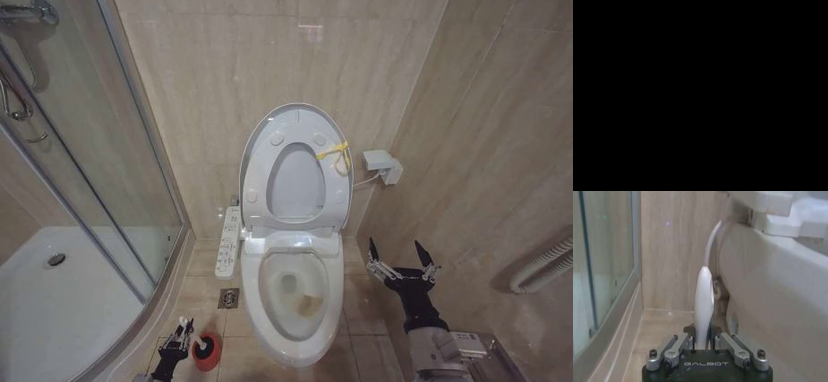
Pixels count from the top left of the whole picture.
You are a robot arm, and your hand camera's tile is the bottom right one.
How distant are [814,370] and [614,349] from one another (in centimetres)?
51.2

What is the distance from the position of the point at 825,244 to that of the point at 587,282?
624mm

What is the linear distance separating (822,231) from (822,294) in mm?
238

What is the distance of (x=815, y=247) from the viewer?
43.9 cm

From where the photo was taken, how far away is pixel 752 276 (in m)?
0.429

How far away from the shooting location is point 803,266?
29.1cm

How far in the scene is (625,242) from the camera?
0.610 meters

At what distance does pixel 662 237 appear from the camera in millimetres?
666

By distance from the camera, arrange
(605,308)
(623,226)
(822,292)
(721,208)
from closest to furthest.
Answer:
1. (822,292)
2. (605,308)
3. (623,226)
4. (721,208)

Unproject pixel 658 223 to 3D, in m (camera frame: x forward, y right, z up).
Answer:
(0.651, -0.174, 0.195)

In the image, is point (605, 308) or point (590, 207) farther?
point (605, 308)

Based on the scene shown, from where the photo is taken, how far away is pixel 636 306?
67.6cm

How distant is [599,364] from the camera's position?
0.405m

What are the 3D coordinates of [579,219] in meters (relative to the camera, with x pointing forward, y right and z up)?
(0.346, -0.270, 0.112)

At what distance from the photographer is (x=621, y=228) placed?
59.2 centimetres

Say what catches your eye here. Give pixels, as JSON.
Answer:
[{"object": "toilet brush handle", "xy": [703, 301]}]

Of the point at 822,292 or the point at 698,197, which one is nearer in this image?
the point at 822,292

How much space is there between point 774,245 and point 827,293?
0.125 m
